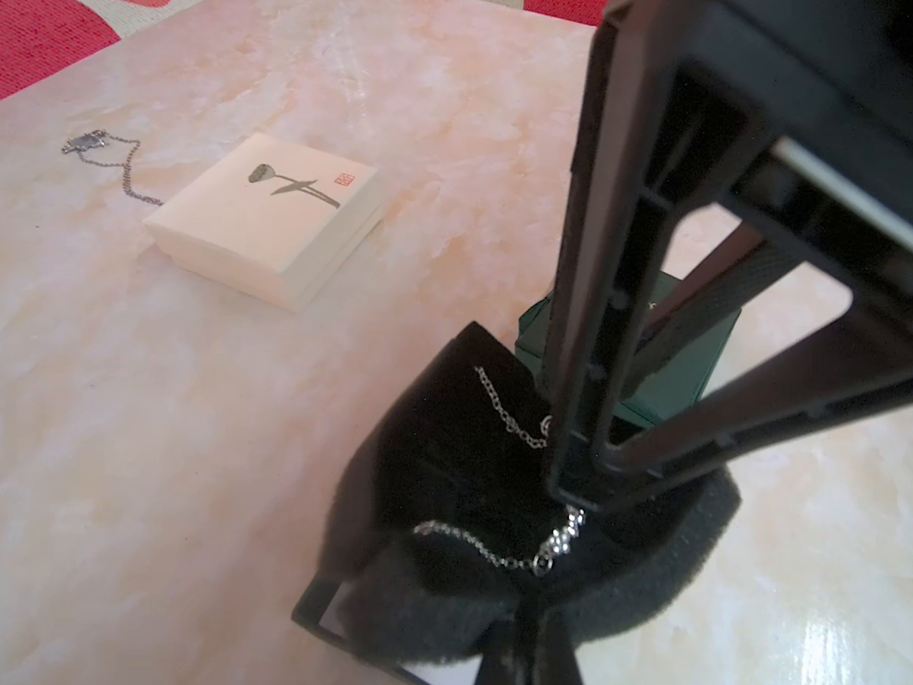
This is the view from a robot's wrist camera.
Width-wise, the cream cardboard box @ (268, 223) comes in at 3.6 inches.
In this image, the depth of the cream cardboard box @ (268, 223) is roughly 10.5 inches.
